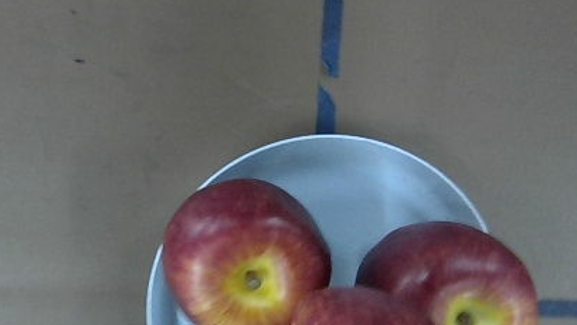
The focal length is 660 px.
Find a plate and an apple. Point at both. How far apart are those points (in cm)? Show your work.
Plate: at (365, 188), depth ≈ 34.1 cm
Apple: at (244, 249), depth ≈ 27.7 cm
Difference across the image ≈ 7.1 cm
Depth difference = 34.1 − 27.7 = 6.4 cm
Straight-line distance = √(difference across the image² + depth difference²) = √(7.1² + 6.4²) = 9.6 cm
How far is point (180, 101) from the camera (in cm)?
33.7
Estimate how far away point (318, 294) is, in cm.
25.8
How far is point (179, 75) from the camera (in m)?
0.334
